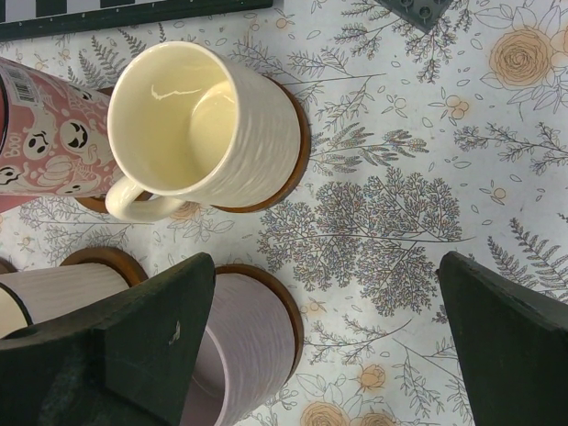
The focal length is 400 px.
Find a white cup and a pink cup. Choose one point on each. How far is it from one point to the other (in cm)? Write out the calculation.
White cup: at (204, 128), depth: about 30.1 cm
Pink cup: at (23, 148), depth: about 23.0 cm
Gap in the image plane: about 8.8 cm
Depth gap = 30.1 - 23.0 = 7.1 cm
Distance = sqrt(gap in the image plane^2 + depth gap^2) = sqrt(8.8^2 + 7.1^2) = 11.3 cm
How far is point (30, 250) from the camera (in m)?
0.380
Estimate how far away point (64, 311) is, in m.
0.268
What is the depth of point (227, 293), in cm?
26.3
